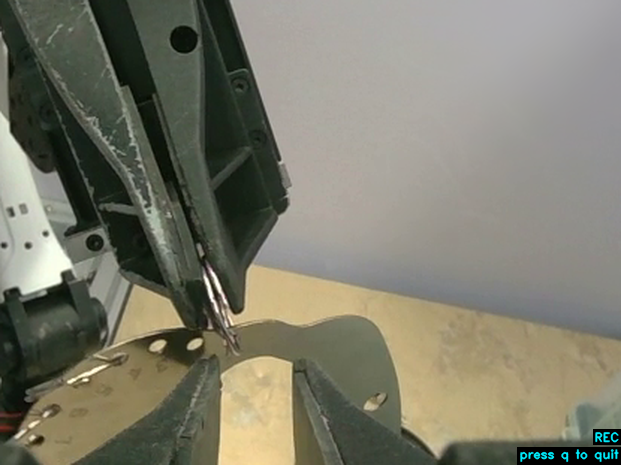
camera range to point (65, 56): 18 cm
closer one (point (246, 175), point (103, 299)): point (246, 175)
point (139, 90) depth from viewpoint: 18 cm
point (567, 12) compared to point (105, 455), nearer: point (105, 455)
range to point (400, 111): 73 cm
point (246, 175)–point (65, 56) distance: 7 cm
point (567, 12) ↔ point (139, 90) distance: 60 cm
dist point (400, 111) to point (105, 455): 68 cm
